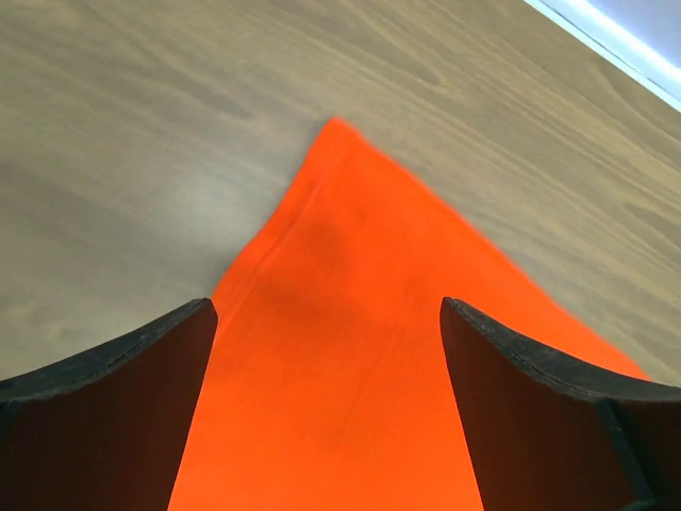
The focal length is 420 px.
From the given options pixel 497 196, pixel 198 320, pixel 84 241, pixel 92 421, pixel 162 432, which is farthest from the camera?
pixel 497 196

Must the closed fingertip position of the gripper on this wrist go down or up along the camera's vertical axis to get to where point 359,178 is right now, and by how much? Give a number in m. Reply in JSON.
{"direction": "up", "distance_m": 0.066}

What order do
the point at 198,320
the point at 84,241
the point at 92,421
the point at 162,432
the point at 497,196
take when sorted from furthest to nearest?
the point at 497,196, the point at 84,241, the point at 198,320, the point at 162,432, the point at 92,421

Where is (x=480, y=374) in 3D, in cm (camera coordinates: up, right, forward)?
(-3.0, 3.7, 11.1)

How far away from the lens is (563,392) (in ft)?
0.228

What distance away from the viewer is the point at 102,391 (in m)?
0.082

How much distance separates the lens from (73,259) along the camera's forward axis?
0.779 ft

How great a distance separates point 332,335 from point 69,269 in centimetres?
15.7

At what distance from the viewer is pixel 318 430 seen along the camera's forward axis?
0.258 metres

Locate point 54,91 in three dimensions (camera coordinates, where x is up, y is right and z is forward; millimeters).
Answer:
(95, -161, 229)

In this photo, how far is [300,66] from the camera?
0.242m

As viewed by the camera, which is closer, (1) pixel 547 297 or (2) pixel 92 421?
(2) pixel 92 421

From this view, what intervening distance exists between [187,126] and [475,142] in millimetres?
172

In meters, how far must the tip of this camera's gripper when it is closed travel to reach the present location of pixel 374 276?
0.108

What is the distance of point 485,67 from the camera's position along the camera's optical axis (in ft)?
0.833

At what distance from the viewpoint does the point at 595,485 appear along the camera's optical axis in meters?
0.065

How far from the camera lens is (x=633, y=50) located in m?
0.261

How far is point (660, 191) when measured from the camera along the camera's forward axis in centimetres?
27.3

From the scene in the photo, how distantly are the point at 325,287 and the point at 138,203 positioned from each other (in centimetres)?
11.8

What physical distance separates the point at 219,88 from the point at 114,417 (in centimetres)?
20.3

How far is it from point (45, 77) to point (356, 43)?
17.6cm

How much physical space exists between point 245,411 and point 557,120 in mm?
266

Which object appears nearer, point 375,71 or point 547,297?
point 375,71

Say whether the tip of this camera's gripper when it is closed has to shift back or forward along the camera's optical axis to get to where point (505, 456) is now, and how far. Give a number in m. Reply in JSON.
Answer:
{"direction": "back", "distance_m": 0.055}

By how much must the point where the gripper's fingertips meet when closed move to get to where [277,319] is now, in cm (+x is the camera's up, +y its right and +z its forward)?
(-1.9, -3.4, 10.1)

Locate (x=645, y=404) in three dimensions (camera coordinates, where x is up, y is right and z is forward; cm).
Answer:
(-1.8, 3.8, 5.1)
